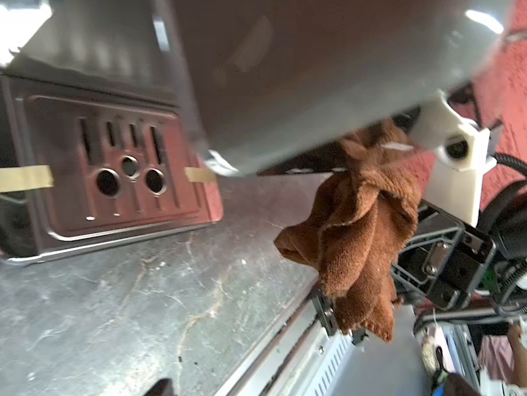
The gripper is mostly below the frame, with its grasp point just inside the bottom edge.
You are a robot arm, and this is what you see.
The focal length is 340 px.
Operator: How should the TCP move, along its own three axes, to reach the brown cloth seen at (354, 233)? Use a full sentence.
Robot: The fingertips will meet the brown cloth seen at (354, 233) after a gripper-frame move of 2.9 cm to the right, 2.7 cm down and 12.3 cm forward.
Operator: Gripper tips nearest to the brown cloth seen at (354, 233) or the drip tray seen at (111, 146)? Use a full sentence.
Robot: If you compare the brown cloth seen at (354, 233) and the drip tray seen at (111, 146), the one nearest the gripper jaws is the brown cloth.
